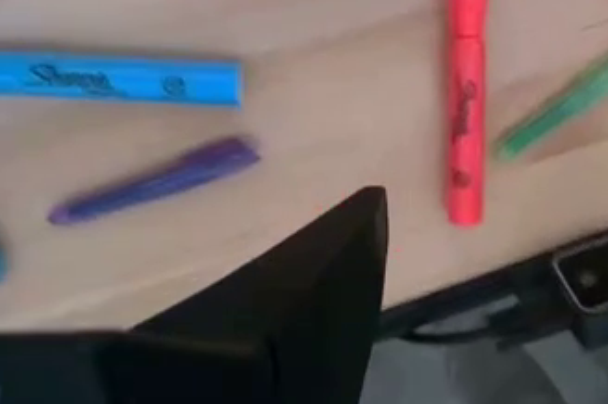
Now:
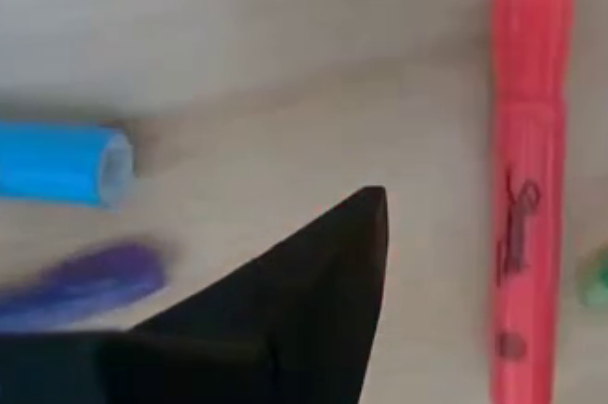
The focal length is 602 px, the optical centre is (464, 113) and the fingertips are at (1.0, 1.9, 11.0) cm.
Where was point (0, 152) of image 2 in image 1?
[185, 76]
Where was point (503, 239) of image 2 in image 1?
[455, 115]
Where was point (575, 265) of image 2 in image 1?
[492, 136]
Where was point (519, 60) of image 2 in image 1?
[463, 16]
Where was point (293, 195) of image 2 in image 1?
[335, 99]
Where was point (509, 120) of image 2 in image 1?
[458, 48]
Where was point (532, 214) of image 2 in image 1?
[472, 99]
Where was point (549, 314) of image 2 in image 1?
[481, 159]
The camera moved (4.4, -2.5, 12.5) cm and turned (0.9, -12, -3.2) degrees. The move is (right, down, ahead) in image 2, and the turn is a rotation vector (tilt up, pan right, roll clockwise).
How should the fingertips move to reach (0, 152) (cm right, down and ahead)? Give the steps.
Match in image 1: (185, 76)
Lens distortion: small
With the camera's turn undone = (185, 76) rotated by (-0.9, 12, 3.2) degrees = (329, 77)
Disparity in x = 329 − 0 = 329 px
Pixels from centre = 329 − 464 = -135 px
Depth = (focal length × move right − pixels from centre × move ahead) ÷ disparity = (602 × 4.4 − (-135) × 12.5) ÷ 329 = (2648.8 − (-1687.5)) ÷ 329 = 4336.3 ÷ 329 = 13.2 cm
Right of the camera = (x − centre x) × depth ÷ focal length = (0 − 464) × 13.2 ÷ 602 = -10.2 cm
Down from the camera = (y − centre y) × depth ÷ focal length = (152 − 113) × 13.2 ÷ 602 = 0.9 cm
Offset = (right, down, depth) − fingertips = (-10.2, 0.9, 13.2) − (1.0, 1.9, 11.0) = (-11.2, -1.0, 2.2) cm
Would the fingertips close on that exact spot? no
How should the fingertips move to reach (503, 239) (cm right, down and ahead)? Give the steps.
Match in image 1: (455, 115)
Lens distortion: small
With the camera's turn undone = (455, 115) rotated by (-0.9, 12, 3.2) degrees = (582, 128)
Disparity in y = 128 − 239 = -111 px
Pixels from centre = 128 − 113 = 15 px
Depth = (focal length × move down − pixels from centre × move ahead) ÷ disparity = (602 × (-2.5) − 15 × 12.5) ÷ (-111) = (-1505 − 187.5) ÷ (-111) = -1692.5 ÷ (-111) = 15.2 cm
Right of the camera = (x − centre x) × depth ÷ focal length = (503 − 464) × 15.2 ÷ 602 = 1.0 cm
Down from the camera = (y − centre y) × depth ÷ focal length = (239 − 113) × 15.2 ÷ 602 = 3.2 cm
Offset = (right, down, depth) − fingertips = (1.0, 3.2, 15.2) − (1.0, 1.9, 11.0) = (0.0, 1.3, 4.2) cm
Would the fingertips close on that exact spot? no
